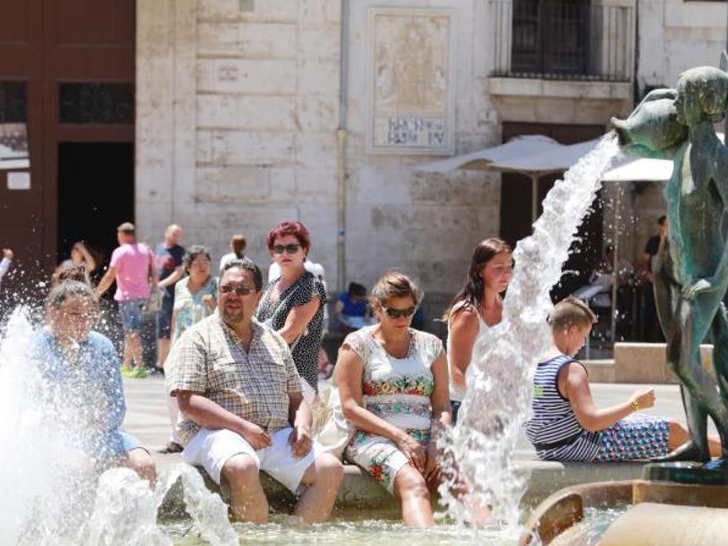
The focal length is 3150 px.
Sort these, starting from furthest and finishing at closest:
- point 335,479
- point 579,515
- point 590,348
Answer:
1. point 590,348
2. point 335,479
3. point 579,515

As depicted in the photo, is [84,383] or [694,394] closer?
[694,394]

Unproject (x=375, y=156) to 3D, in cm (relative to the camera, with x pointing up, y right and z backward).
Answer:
(135, 14, -3628)

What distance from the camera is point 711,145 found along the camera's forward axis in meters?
10.5

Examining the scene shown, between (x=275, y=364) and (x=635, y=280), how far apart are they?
22798 millimetres

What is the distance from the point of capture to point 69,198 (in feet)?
121

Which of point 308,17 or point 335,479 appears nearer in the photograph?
point 335,479

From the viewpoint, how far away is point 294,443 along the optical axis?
13.2 m

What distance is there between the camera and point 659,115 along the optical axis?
35.2ft

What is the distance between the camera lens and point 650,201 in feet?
123

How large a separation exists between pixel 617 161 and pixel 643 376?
18.1 feet

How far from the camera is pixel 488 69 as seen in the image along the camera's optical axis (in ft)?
120

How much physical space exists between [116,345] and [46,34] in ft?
18.1

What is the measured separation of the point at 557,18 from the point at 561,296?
3.36m

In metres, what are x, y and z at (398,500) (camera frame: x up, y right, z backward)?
(-0.97, 0.15, -13.37)

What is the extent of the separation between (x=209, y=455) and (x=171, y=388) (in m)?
0.44

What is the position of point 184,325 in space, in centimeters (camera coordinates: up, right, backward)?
(-43, -146, -2559)

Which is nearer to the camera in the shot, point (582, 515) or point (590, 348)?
point (582, 515)

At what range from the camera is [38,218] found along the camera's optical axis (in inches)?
1420

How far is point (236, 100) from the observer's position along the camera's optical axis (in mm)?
35967

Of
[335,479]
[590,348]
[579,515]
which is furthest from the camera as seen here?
[590,348]

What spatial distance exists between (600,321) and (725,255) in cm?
2481

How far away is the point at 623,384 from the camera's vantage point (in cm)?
2656
